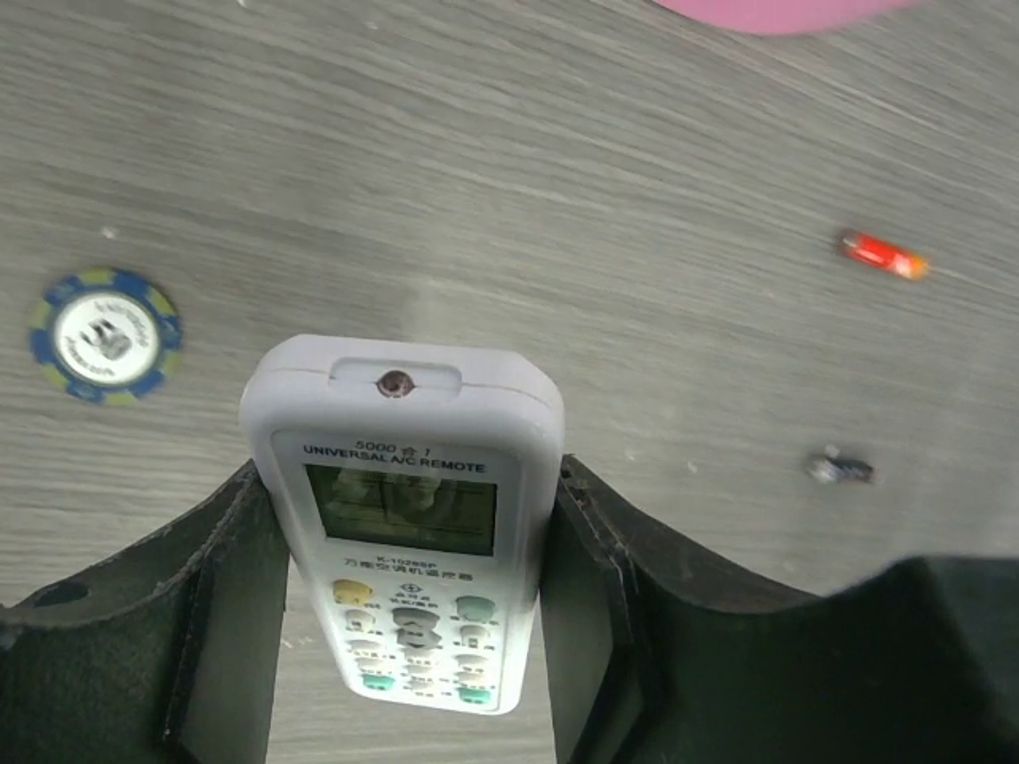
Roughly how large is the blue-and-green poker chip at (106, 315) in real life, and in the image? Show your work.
Physical size ~ 4.0 cm
Endpoints: (106, 268), (106, 403)
Size in pixels = 403 - 268 = 135 px
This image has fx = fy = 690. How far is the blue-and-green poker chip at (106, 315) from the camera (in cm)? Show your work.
Distance = focal length * physical size / size in pixels = 690 * 4.0 / 135 = 20.4 cm
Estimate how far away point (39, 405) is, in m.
0.199
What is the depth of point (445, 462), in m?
0.103
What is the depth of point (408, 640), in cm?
15.3
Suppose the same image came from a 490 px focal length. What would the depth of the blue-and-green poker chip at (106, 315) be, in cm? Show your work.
Distance = focal length * physical size / size in pixels = 490 * 4.0 / 135 = 14.5 cm
